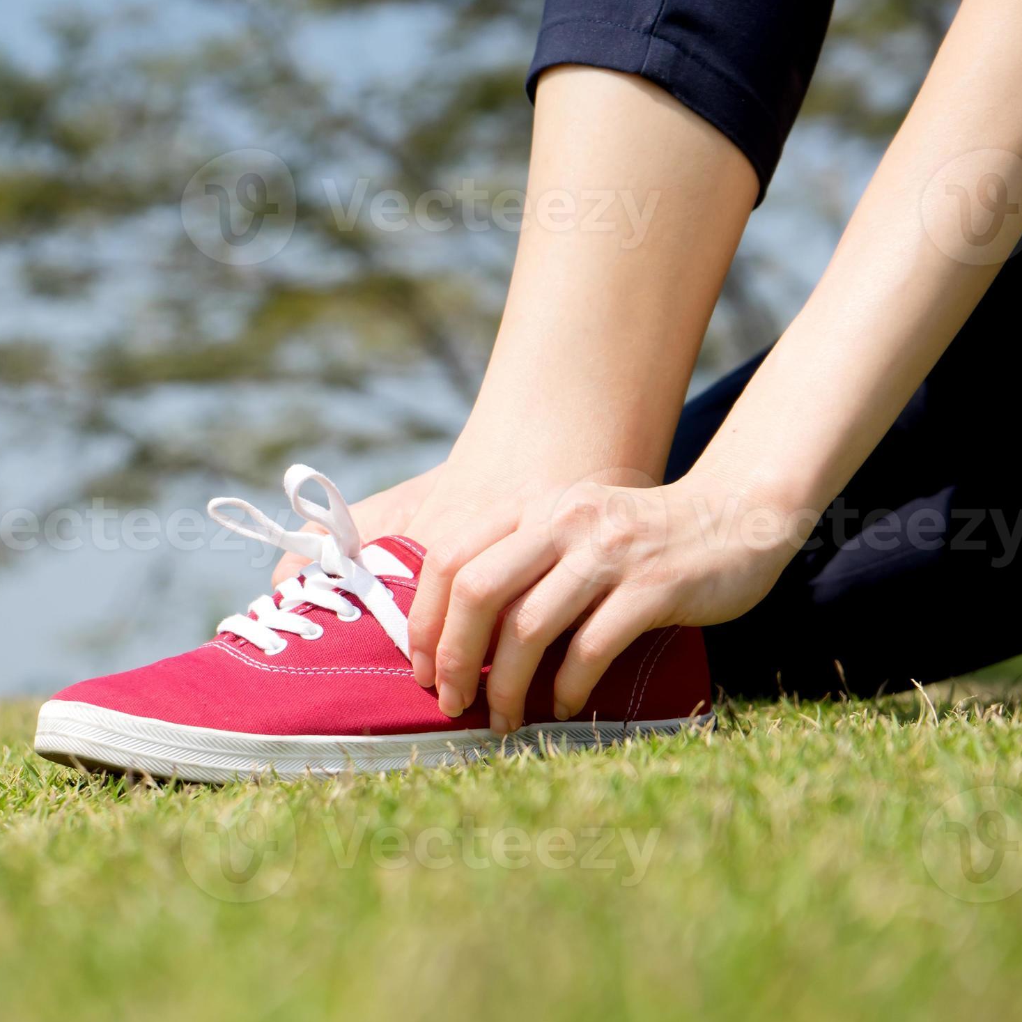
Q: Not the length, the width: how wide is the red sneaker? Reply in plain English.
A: 11.2 cm, roughly.
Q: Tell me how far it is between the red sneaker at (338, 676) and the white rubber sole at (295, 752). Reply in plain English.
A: Somewhere around 3.3 cm.
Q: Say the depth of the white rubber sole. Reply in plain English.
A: Somewhere near 68.4 cm.
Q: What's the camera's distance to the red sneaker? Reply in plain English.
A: That's 69.3 cm.
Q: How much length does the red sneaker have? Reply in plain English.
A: I'd say 25.2 cm.
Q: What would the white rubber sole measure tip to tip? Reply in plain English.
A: Probably 24.8 cm.
